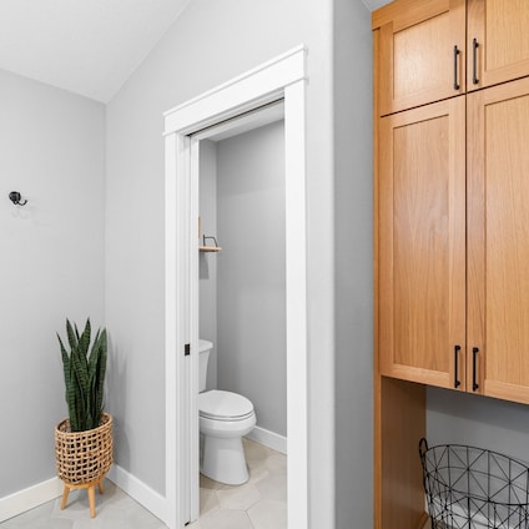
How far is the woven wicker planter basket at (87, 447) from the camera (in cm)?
193.6
